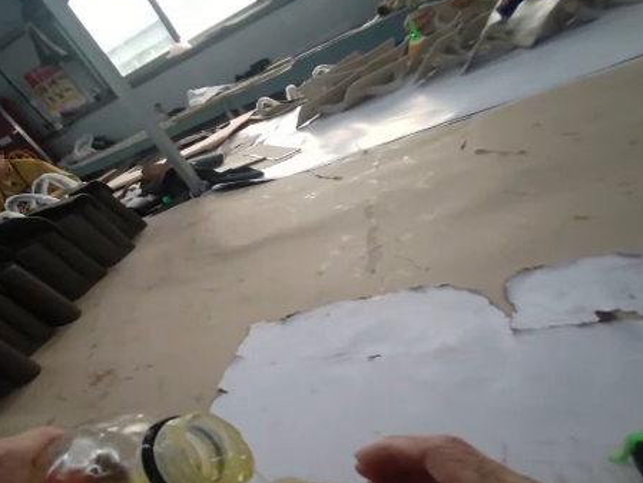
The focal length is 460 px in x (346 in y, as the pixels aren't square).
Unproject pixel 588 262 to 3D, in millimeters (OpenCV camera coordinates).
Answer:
(181, 25, 389)

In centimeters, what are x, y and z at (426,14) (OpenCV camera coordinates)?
(30.4, -96.9, 181.8)

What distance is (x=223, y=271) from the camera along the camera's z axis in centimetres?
62.1

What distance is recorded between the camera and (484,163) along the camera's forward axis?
2.129ft

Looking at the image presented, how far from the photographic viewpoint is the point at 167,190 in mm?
1073

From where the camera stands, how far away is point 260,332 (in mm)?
438

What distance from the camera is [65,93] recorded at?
5.188m

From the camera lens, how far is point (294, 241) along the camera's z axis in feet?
2.077

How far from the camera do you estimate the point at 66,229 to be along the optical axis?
730 mm

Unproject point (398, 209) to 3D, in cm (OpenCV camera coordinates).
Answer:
(8.4, -4.7, 61.3)

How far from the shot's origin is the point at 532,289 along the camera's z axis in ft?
1.242

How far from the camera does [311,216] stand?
68.3 centimetres
